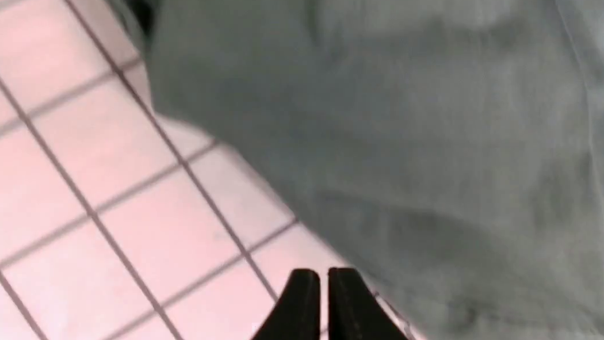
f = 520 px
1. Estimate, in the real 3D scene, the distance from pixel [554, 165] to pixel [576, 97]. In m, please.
0.038 m or so.
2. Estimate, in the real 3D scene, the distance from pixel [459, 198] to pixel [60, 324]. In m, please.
0.180 m or so.
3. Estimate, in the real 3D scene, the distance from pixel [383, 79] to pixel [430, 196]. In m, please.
0.059 m or so.
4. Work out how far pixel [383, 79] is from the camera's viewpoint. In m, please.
Looks like 0.247 m.
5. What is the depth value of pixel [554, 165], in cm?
Its depth is about 25.8 cm.
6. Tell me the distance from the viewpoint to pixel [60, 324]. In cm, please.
21.0 cm from the camera.
